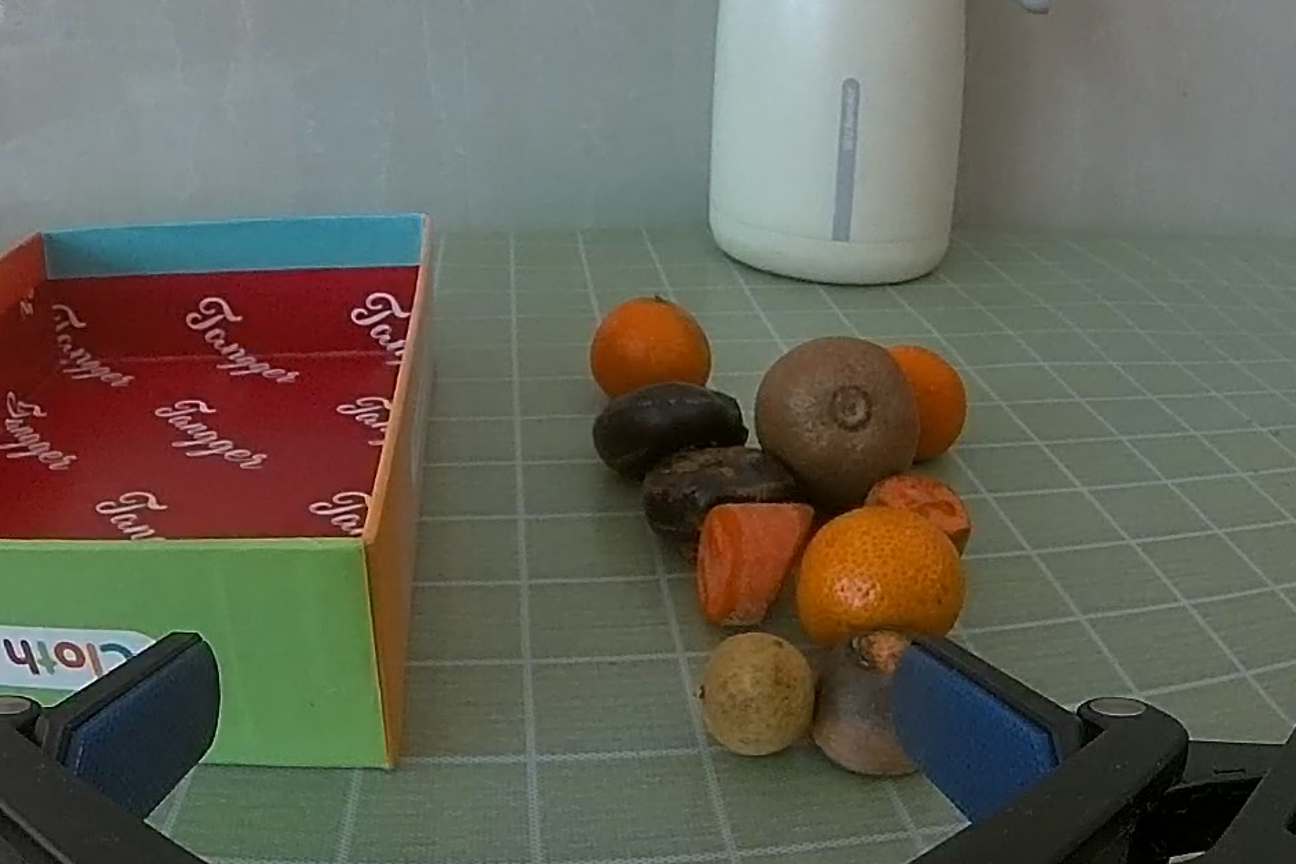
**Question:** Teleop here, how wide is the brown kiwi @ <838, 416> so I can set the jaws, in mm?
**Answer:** 45 mm.

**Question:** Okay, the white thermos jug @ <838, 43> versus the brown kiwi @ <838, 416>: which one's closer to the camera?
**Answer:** The brown kiwi.

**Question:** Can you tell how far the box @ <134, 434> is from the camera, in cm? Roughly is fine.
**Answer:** 34 cm.

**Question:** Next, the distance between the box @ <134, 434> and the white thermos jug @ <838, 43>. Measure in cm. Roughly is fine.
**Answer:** 35 cm.

